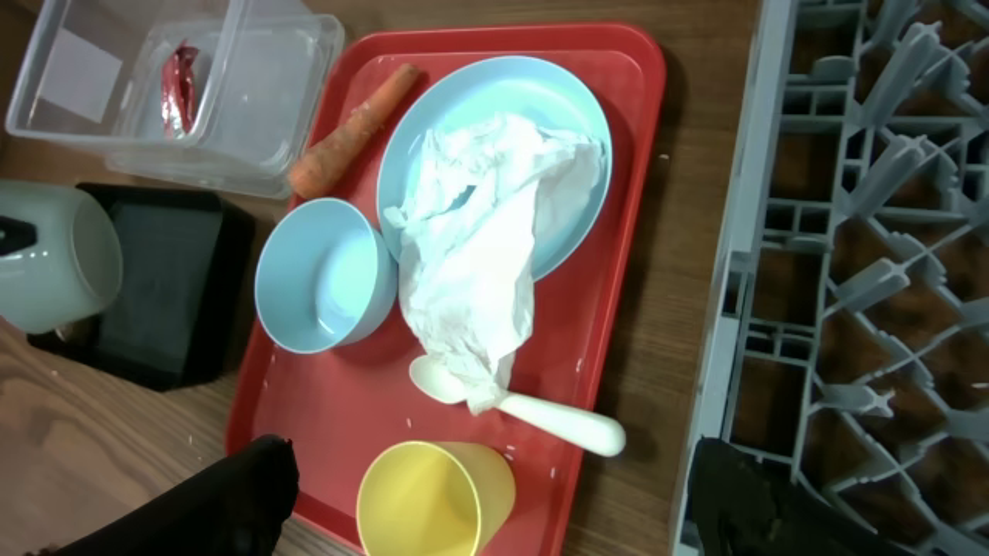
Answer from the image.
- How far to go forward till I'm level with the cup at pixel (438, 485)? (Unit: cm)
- It's 17.1 centimeters.
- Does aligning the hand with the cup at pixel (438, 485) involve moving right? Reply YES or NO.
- NO
